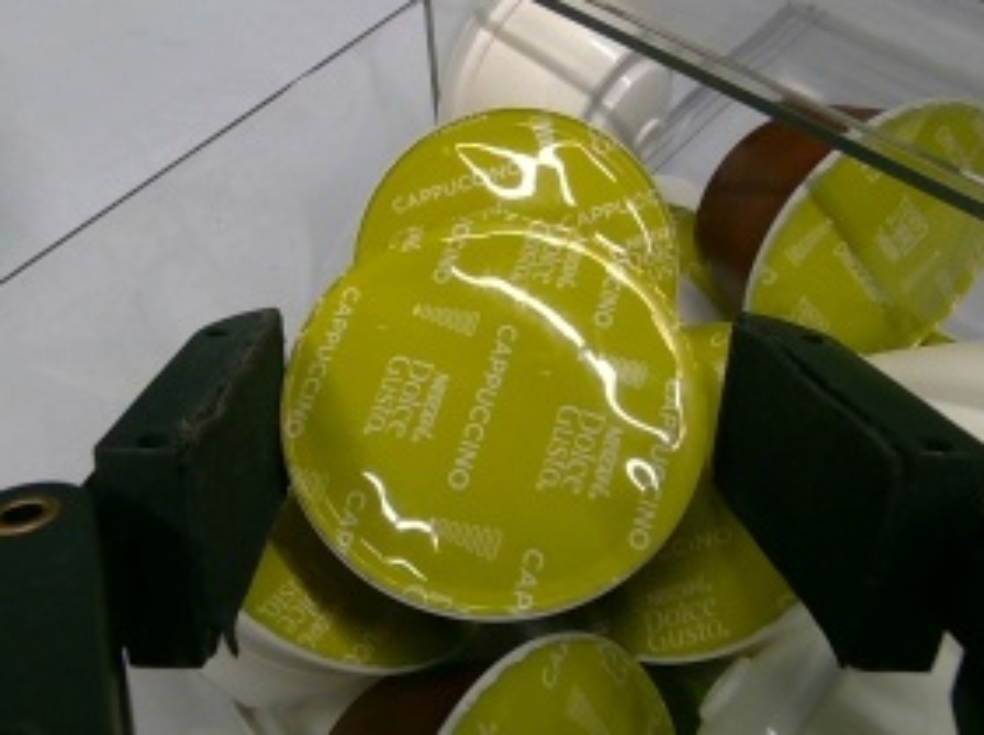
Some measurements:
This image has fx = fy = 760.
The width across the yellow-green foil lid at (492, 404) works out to 4.6 cm.
